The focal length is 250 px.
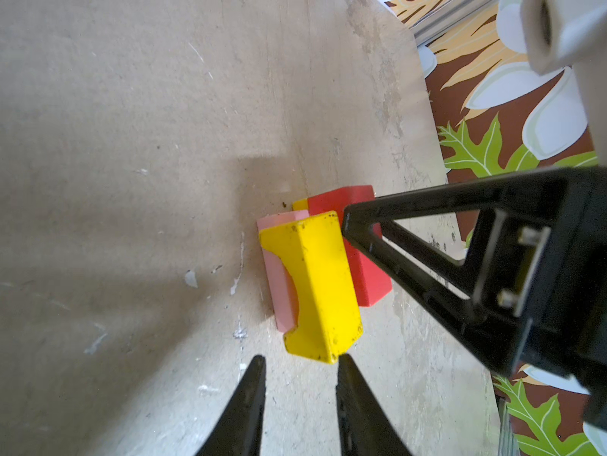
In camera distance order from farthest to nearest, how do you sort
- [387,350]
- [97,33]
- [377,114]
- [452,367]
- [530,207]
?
[452,367] > [377,114] > [387,350] > [97,33] > [530,207]

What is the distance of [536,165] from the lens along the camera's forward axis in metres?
0.445

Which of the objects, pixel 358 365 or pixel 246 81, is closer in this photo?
pixel 246 81

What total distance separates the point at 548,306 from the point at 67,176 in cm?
16.2

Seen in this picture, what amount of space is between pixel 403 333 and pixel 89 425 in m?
0.242

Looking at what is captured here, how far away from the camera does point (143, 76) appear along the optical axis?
4.34 inches

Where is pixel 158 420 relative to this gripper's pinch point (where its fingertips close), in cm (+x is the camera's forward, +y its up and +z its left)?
(0.3, -1.8, 5.4)

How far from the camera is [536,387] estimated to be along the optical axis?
0.514m

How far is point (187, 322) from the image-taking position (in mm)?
110

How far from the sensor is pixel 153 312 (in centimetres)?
10.1

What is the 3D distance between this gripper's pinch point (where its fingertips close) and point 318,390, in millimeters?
80

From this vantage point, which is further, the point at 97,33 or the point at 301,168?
the point at 301,168

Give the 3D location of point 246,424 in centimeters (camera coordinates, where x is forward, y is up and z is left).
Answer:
(6.4, -4.5, 1.4)

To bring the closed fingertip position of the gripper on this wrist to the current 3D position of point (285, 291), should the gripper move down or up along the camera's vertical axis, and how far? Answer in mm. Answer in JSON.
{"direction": "up", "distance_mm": 20}

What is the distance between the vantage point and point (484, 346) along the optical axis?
9.1 cm

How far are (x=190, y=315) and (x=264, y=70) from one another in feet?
0.472

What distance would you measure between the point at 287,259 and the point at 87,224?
0.077 meters

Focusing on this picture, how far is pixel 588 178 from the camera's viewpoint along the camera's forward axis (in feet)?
0.226

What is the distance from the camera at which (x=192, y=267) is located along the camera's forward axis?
0.374 feet

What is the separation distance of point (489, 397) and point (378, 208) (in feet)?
1.806

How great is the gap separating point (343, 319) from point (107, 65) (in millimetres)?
141

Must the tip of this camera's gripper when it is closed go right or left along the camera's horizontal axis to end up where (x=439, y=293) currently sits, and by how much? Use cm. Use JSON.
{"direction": "right", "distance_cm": 5.5}

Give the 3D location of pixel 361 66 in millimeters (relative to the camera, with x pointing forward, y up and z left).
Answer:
(272, 161, -62)

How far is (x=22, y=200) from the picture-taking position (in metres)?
0.079

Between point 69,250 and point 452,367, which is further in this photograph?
point 452,367

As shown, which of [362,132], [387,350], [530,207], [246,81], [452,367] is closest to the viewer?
[530,207]

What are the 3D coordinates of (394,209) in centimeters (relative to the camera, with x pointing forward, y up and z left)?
(11.1, 0.7, -3.9)
